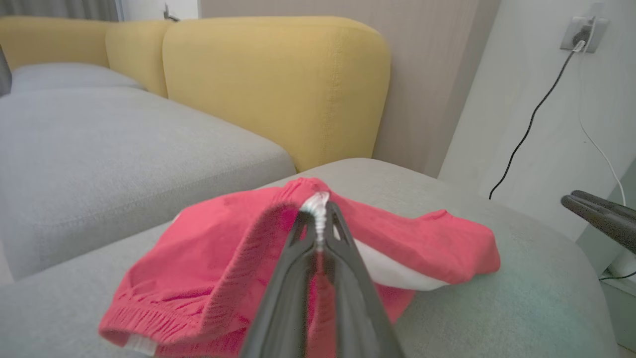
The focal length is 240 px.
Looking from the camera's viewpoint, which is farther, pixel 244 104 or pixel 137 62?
pixel 137 62

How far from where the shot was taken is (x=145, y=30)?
1.261m

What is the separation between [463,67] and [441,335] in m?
0.778

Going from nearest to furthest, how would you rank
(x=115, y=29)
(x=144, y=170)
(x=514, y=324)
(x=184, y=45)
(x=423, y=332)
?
(x=423, y=332) < (x=514, y=324) < (x=144, y=170) < (x=184, y=45) < (x=115, y=29)

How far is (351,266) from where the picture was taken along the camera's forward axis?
7.2 cm

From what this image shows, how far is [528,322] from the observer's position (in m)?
0.234

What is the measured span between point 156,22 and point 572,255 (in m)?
1.849

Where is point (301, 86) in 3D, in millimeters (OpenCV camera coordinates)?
(-46, -279, 650)

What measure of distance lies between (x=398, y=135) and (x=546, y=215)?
2.062 ft

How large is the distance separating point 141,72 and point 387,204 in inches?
66.76

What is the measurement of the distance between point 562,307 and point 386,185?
283 millimetres

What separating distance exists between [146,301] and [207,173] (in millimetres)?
381

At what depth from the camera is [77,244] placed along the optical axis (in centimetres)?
34.8

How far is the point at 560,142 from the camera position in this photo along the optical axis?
2.570 feet

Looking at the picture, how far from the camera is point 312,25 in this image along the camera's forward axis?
0.623 metres

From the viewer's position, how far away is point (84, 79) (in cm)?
124.6

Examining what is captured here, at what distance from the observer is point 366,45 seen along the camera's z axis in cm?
63.1

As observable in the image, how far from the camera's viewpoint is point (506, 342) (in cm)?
21.2

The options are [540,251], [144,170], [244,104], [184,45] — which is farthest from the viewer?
[184,45]

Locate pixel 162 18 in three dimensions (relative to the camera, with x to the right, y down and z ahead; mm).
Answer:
(-1143, -1266, 1713)

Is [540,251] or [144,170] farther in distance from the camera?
[144,170]

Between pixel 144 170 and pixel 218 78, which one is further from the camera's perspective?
pixel 218 78

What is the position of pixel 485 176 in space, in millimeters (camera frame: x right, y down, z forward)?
(666, -57, 957)
